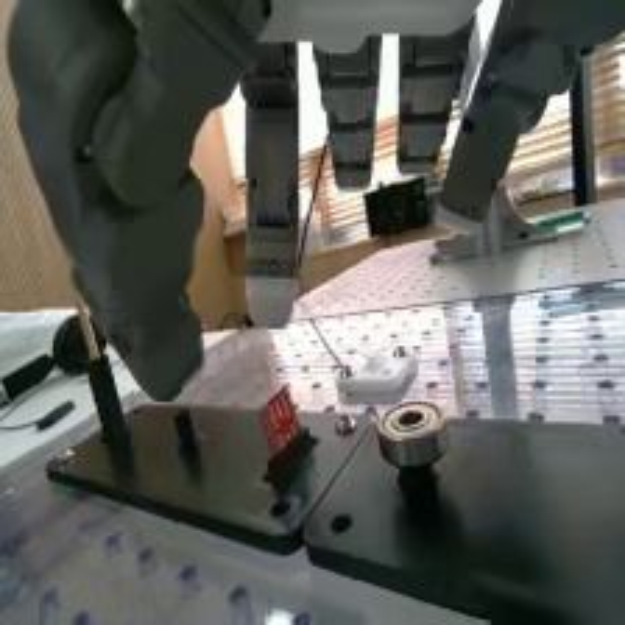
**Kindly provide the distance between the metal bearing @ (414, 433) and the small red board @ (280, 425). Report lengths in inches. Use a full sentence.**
A straight line from the metal bearing @ (414, 433) to the small red board @ (280, 425) would be 2.5 in long.

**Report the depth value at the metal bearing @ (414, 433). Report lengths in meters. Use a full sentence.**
The metal bearing @ (414, 433) sits 0.123 m from the camera.

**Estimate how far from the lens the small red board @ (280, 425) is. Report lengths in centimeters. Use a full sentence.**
The small red board @ (280, 425) appears at a camera distance of 16.5 cm.

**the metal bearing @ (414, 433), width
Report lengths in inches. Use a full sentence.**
The physical width of the metal bearing @ (414, 433) comes out to 0.8 in.

